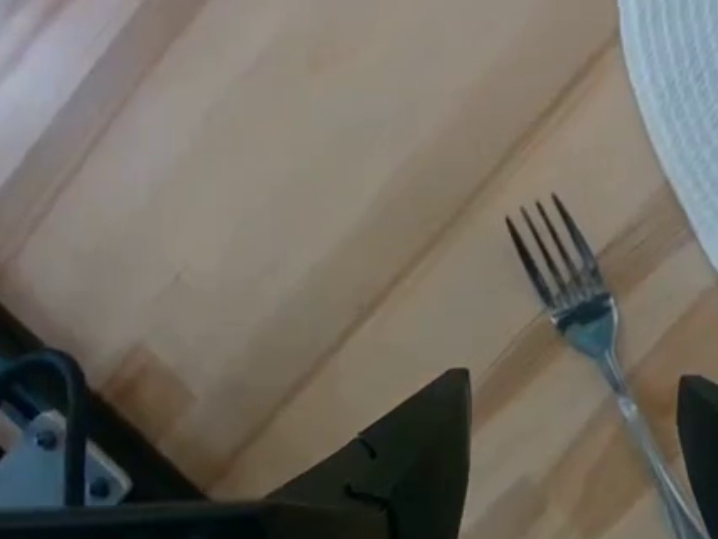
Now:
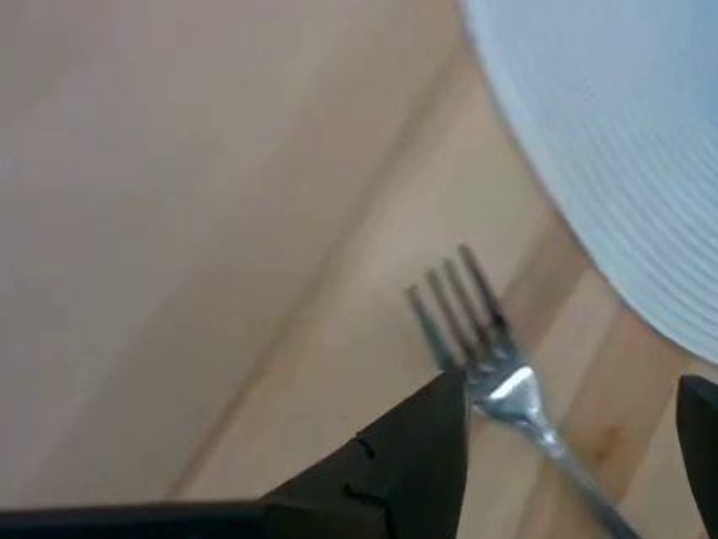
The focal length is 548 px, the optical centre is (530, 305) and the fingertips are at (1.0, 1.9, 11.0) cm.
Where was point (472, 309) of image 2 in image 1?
[567, 254]
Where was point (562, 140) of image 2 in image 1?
[685, 121]
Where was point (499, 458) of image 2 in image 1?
[572, 382]
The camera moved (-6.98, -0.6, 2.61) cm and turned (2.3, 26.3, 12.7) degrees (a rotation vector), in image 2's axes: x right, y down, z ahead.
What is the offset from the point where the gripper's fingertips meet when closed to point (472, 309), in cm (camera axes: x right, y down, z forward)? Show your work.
Same point in image 1: (567, 254)
Lens distortion: small
Without the rotation = (567, 254) rotated by (-2.3, -26.3, -12.7) degrees = (295, 295)
Shift in x = 295 - 472 = -177 px
Pixels from centre = 295 - 530 = -235 px
Depth = (focal length * move right - pixels from centre * move ahead) / shift = (548 * (-6.98) - (-235) * 2.61) / (-177) = (-3825.04 - (-613.35)) / (-177) = -3211.69 / (-177) = 18.1 cm
Right of the camera = (x - centre x) * depth / focal length = (472 - 530) * 18.1 / 548 = -1.9 cm
Down from the camera = (y - centre y) * depth / focal length = (309 - 305) * 18.1 / 548 = 0.1 cm
From the fingertips = (right, down, depth) - fingertips = (-1.9, 0.1, 18.1) - (1.0, 1.9, 11.0) = (-2.9, -1.8, 7.1) cm
If I closed now, would that point be between the fingertips? no
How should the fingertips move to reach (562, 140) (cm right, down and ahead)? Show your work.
Same point in image 1: (685, 121)
Lens distortion: small
Without the rotation = (685, 121) rotated by (-2.3, -26.3, -12.7) degrees = (389, 145)
Shift in x = 389 - 562 = -173 px
Pixels from centre = 389 - 530 = -141 px
Depth = (focal length * move right - pixels from centre * move ahead) / shift = (548 * (-6.98) - (-141) * 2.61) / (-173) = (-3825.04 - (-368.01)) / (-173) = -3457.03 / (-173) = 20.0 cm
Right of the camera = (x - centre x) * depth / focal length = (562 - 530) * 20.0 / 548 = 1.2 cm
Down from the camera = (y - centre y) * depth / focal length = (140 - 305) * 20.0 / 548 = -6.0 cm
From the fingertips = (right, down, depth) - fingertips = (1.2, -6.0, 20.0) - (1.0, 1.9, 11.0) = (0.2, -7.9, 9.0) cm
If I closed now, would that point be between the fingertips? no
